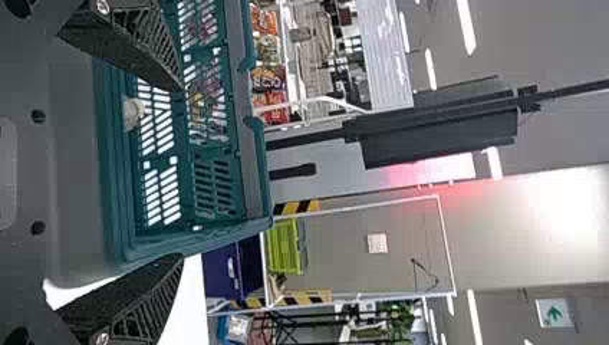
Which is closer to where the photo was taken from, the spot at pixel (450, 212) or the spot at pixel (239, 101)?

spot at pixel (239, 101)

What's the camera's distance to the spot at pixel (535, 246) (meters)?

1.91

Distance of the spot at pixel (253, 265) from the lens (meters)?

2.05

In this picture, how far from the camera is the spot at pixel (497, 187) (meters)?

2.00

Quick one: depth of the spot at pixel (366, 222) (meters)?

2.17

Depth of the spot at pixel (260, 200) from the viewer (meters)?

0.49

Please determine how far apart the spot at pixel (535, 246) and the spot at pixel (260, 200) are. Answer in meters.

2.10

